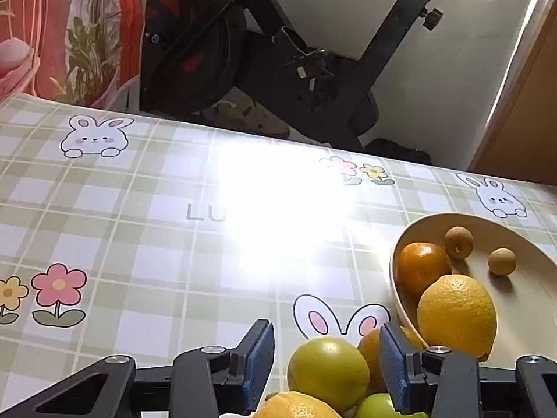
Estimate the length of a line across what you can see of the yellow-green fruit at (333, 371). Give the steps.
True size ≈ 4.5 cm
Endpoints: (294, 353), (367, 388)
Size in pixels = √((367 − 294)² + (388 − 353)²) = 81 px
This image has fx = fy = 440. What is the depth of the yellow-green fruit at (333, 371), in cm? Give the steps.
Distance from the camera = focal length × true size ÷ size in pixels = 440 × 4.5 ÷ 81 = 24.4 cm
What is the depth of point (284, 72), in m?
1.045
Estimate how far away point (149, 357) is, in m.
0.239
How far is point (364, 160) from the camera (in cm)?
47.1
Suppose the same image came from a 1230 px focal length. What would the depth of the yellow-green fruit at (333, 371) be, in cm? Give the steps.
Distance from the camera = focal length × true size ÷ size in pixels = 1230 × 4.5 ÷ 81 = 68.3 cm
